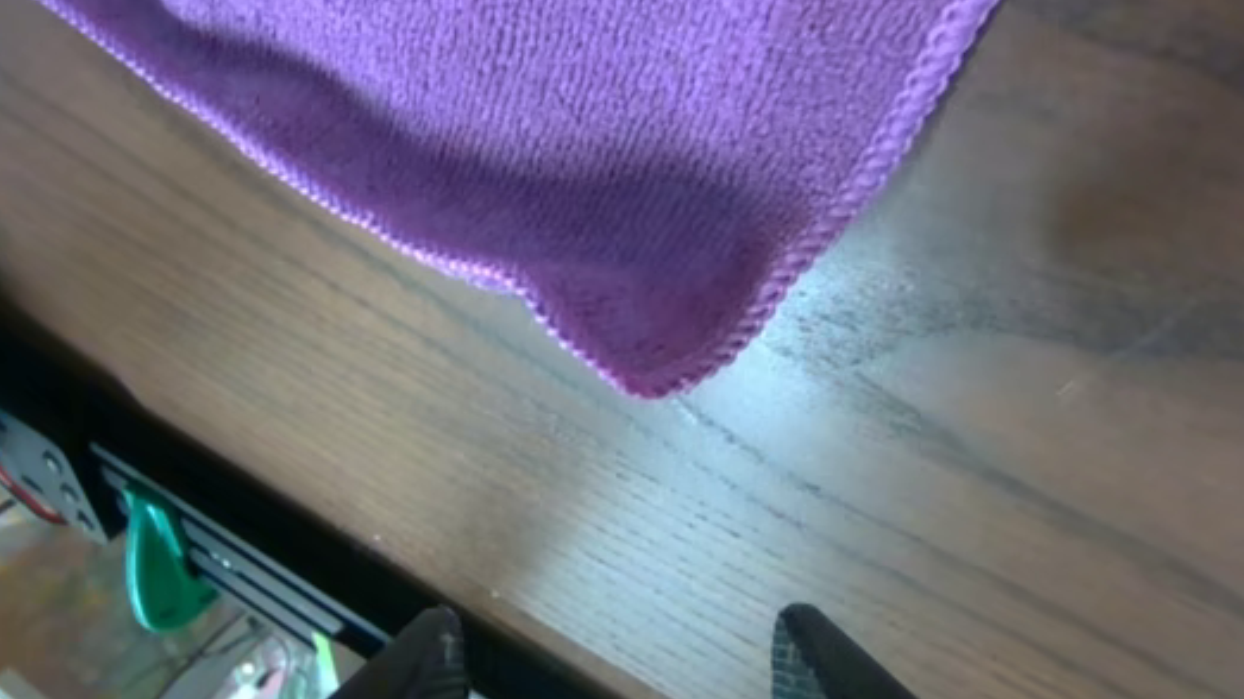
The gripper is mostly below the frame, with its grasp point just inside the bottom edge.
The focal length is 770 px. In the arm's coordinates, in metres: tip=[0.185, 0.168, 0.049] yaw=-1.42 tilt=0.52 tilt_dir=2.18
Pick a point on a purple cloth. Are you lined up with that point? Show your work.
Purple cloth: pixel (612, 131)
Where the gripper would land: (774, 380)
Gap right in the image ≈ -0.031 m
Gap up in the image ≈ 0.041 m
Image right, in the arm's axes = (cos(yaw), sin(yaw)) = (cos(-1.42), sin(-1.42)) = (0.150, -0.989)
Image up, in the arm's axes = (-sin(yaw), cos(yaw)) = (0.989, 0.150)
Move = gap right × image right + gap up × image up = -0.031 × (0.150, -0.989) + 0.041 × (0.989, 0.150) = (0.036, 0.037) m
Goal = tip + move = (0.185, 0.168) + (0.036, 0.037) = (0.221, 0.205) m
Distance to move = √(0.036² + 0.037²) = 0.052 m
Lined up (within 0.02 m)? 0.052 ≥ 0.02, so no
